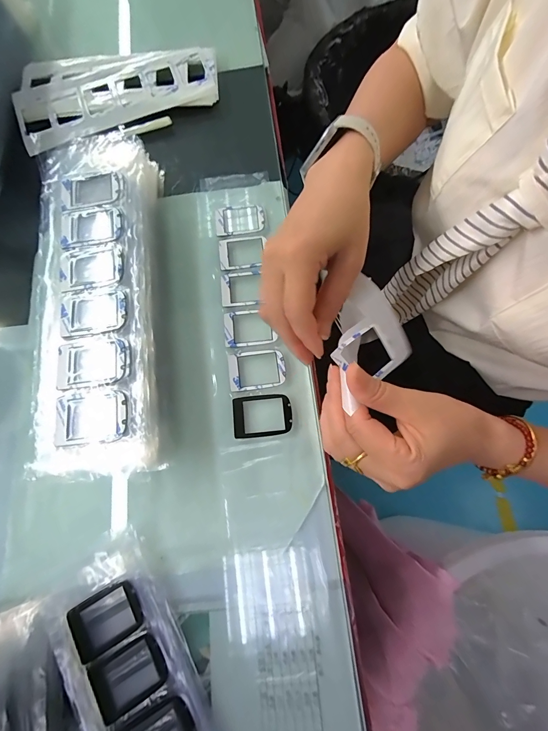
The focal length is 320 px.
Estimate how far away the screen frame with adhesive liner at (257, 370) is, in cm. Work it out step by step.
Edge pixels: (228, 370), (286, 370)
Physical span ≈ 5.2 cm
Span in the image = 286 - 228 = 58 px
Distance from the camera = focal length × physical span / span in the image = 320 × 5.2 / 58 = 28.7 cm
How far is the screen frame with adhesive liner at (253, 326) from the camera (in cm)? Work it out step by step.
Edge pixels: (224, 335), (277, 335)
Physical span ≈ 4.9 cm
Span in the image = 277 - 224 = 53 px
Distance from the camera = focal length × physical span / span in the image = 320 × 4.9 / 53 = 29.6 cm
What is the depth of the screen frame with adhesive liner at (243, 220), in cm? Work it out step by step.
Edge pixels: (215, 222), (265, 219)
Physical span ≈ 5.2 cm
Span in the image = √((265 - 215)² + (222 - 219)²) = 50 px
Distance from the camera = focal length × physical span / span in the image = 320 × 5.2 / 50 = 33.3 cm
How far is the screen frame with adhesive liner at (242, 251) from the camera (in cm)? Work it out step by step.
Edge pixels: (218, 246), (264, 246)
Physical span ≈ 4.6 cm
Span in the image = 264 - 218 = 46 px
Distance from the camera = focal length × physical span / span in the image = 320 × 4.6 / 46 = 32.0 cm
